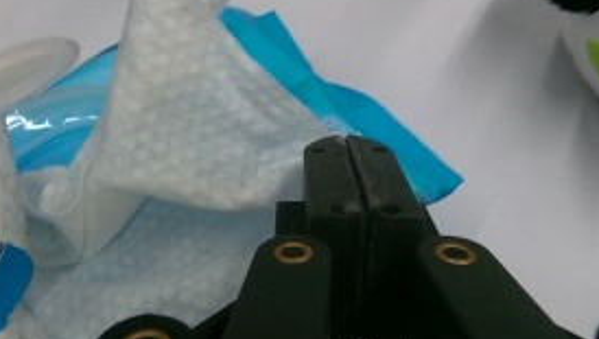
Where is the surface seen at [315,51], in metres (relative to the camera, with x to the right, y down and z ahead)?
(0.008, -0.060, 0.237)

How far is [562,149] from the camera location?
210 mm

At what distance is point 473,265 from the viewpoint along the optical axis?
71 millimetres

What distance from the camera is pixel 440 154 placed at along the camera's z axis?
210 mm

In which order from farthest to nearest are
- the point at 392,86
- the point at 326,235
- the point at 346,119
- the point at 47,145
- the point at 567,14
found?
the point at 392,86
the point at 567,14
the point at 346,119
the point at 47,145
the point at 326,235

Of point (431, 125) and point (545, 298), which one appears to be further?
point (431, 125)

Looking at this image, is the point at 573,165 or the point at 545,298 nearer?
the point at 545,298

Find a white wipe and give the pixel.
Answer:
(175, 77)

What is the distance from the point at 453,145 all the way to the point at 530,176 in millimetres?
34

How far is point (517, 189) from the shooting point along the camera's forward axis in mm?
202

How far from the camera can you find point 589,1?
17.7 centimetres

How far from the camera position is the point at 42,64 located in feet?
0.78

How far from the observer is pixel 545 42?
0.24m

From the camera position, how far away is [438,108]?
22.1 centimetres

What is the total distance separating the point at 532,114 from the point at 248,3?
15.5 cm

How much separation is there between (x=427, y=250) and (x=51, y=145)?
0.10 meters

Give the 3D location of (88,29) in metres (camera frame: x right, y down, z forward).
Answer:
(-0.111, -0.074, 0.247)

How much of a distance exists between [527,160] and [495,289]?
162 mm
